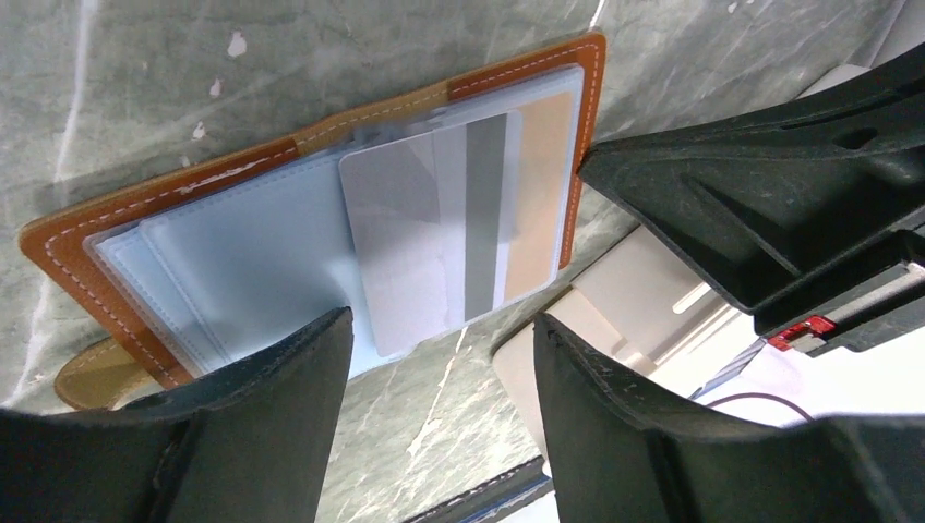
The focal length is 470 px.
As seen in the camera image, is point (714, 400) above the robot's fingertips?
no
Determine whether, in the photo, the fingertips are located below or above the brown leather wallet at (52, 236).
below
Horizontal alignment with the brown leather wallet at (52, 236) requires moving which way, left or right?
left
